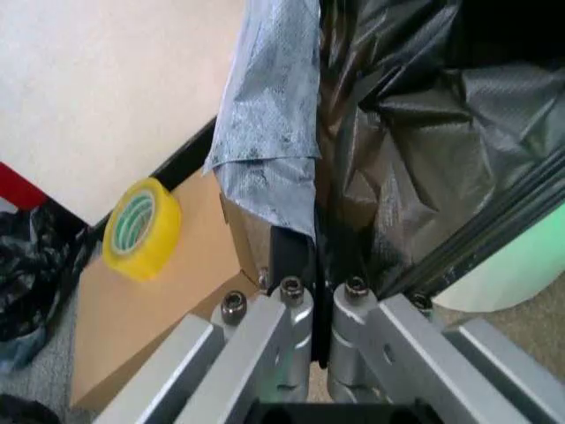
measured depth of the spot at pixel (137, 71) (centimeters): 44.9
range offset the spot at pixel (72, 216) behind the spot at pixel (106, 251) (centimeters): 15.3
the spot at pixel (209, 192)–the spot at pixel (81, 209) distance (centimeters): 28.5
